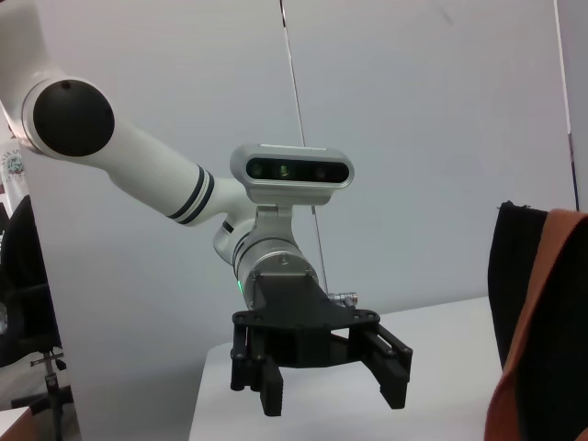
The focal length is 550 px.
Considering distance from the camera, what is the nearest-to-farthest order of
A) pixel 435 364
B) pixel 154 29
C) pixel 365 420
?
1. pixel 365 420
2. pixel 435 364
3. pixel 154 29

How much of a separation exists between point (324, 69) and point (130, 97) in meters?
0.287

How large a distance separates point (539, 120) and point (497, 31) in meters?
0.152

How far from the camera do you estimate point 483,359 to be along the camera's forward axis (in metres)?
0.680

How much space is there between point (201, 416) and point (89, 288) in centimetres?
30.9

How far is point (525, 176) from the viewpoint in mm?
886

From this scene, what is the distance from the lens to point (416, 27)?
32.89 inches

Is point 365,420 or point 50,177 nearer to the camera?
point 365,420

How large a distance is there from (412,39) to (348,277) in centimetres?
37.3

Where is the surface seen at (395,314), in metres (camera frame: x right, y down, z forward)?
(0.151, 0.147, 0.883)

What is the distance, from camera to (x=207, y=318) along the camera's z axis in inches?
34.05

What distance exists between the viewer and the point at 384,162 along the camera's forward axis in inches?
33.71

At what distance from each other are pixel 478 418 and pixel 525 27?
595 millimetres

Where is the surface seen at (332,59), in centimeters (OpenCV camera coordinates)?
(4.7, -24.1, 82.8)

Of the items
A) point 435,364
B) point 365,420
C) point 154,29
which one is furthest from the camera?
point 154,29

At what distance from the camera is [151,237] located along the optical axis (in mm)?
840

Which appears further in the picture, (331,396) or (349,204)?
(349,204)

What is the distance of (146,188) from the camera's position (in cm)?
52.2

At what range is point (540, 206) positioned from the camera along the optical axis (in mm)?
896

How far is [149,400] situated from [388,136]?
1.803 feet

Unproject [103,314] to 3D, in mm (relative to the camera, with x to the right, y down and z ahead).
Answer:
(-298, 141, 849)

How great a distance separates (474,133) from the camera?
86.7 centimetres

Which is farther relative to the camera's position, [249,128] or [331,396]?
[249,128]
